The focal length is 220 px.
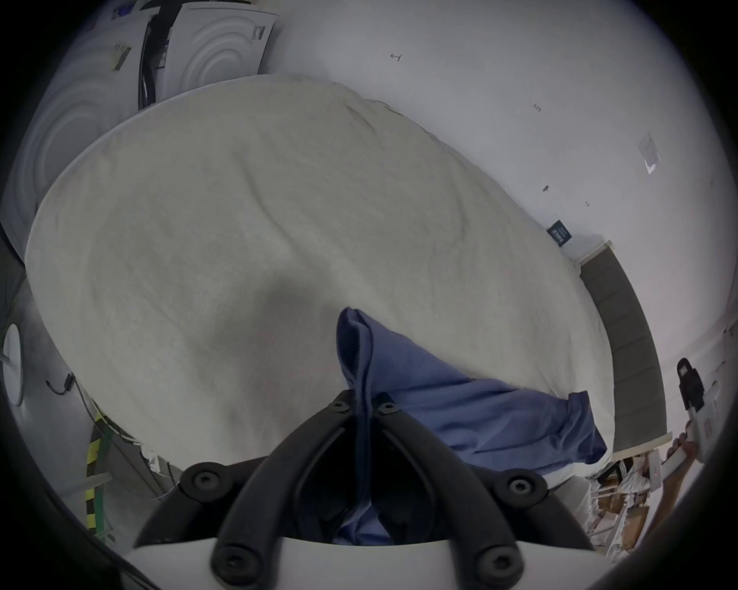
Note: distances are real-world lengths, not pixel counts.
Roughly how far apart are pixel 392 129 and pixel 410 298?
60.2 centimetres

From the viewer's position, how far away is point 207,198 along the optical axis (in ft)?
0.63

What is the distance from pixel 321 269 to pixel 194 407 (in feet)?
0.56

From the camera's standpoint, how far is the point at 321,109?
1.415 ft

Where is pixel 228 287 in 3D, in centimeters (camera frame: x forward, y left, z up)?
(16.9, 12.3, 0.7)

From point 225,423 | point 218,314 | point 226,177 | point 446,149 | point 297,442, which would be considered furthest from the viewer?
point 446,149

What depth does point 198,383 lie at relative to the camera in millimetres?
127

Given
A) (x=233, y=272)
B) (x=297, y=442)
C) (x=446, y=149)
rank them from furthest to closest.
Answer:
(x=446, y=149) → (x=233, y=272) → (x=297, y=442)

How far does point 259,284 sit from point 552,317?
0.64m

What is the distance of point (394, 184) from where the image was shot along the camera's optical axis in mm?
360

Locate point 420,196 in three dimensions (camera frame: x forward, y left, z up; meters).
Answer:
(0.378, -0.095, 0.183)

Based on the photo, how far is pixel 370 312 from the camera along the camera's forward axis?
22.1 centimetres

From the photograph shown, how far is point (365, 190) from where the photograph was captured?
0.32 meters

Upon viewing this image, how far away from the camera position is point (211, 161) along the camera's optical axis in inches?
8.55

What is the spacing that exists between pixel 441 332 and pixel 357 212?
0.19 meters

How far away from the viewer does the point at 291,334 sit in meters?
0.18

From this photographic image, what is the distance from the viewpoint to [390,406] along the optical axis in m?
0.09

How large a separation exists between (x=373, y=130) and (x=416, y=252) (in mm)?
417

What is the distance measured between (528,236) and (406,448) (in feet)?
2.79

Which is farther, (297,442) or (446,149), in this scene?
(446,149)

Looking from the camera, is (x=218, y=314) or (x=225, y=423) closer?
(x=225, y=423)

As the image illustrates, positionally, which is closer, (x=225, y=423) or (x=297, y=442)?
(x=297, y=442)

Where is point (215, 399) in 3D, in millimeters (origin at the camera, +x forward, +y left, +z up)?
(128, 116, -79)
